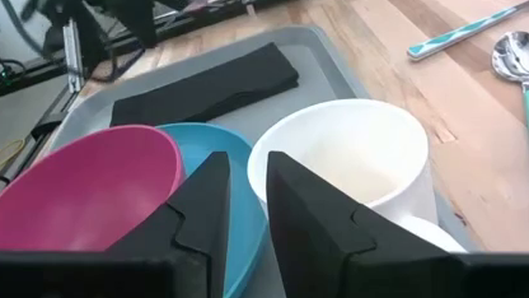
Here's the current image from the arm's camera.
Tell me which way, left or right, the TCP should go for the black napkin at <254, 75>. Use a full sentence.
Aligning the TCP with the black napkin at <254, 75> requires a shift to the right.

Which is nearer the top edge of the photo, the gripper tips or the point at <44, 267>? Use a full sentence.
The gripper tips are nearer the top of the photo than the point at <44, 267>.

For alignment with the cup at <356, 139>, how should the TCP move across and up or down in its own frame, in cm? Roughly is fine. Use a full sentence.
In gripper coordinates, pointing the fingers straight at the cup at <356, 139> calls for a shift of 8 cm to the right and 5 cm down.

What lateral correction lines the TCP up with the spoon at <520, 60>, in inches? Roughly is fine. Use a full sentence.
Measured left/right from the fingertips, the spoon at <520, 60> sits 10 in to the right.

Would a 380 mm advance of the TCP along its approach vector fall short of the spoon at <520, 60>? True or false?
false

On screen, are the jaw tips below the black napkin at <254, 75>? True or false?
True.

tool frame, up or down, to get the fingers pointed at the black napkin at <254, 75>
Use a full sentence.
To aim directly at the black napkin at <254, 75>, the end effector must shift, in its own frame, down.

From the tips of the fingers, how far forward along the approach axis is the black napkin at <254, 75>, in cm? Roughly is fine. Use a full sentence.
Moving straight along its axis, the tool tip reaches the level of the black napkin at <254, 75> after 37 cm.

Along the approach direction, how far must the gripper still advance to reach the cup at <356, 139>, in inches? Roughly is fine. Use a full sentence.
Depth-wise, along the approach, the cup at <356, 139> lies in front of the fingers by 5 in.

